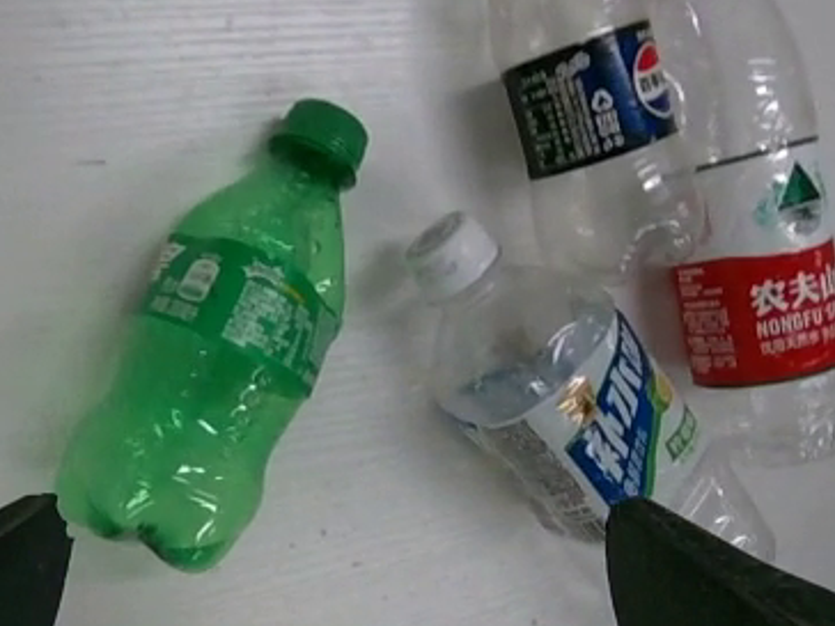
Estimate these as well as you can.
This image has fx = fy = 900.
Prompt: Edge to edge, how wide is the blue-and-white label @ <588, 104> (cm)?
Response: 5.4 centimetres or so.

Prompt: Could a parallel gripper set to 8 centimetres close around the bottle @ <232, 333>? Yes or no?
Response: Yes

Prompt: I'd like the distance from the camera to the bottle @ <232, 333>. I need it in cm.
Response: 26.4 centimetres or so.

